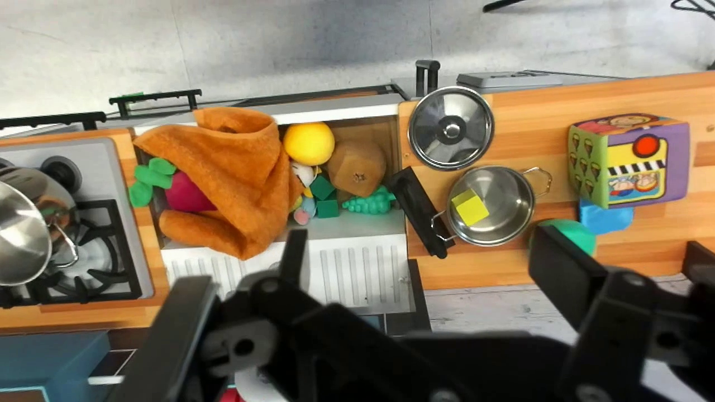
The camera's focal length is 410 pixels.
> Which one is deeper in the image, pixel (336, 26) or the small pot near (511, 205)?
pixel (336, 26)
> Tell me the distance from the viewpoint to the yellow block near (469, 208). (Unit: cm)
about 49.1 centimetres
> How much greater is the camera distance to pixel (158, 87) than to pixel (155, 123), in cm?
about 56.9 centimetres
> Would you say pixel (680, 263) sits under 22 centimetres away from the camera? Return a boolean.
false
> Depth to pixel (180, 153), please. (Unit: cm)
about 46.6 centimetres
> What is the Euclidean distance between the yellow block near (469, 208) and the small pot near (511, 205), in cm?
about 6.3 centimetres
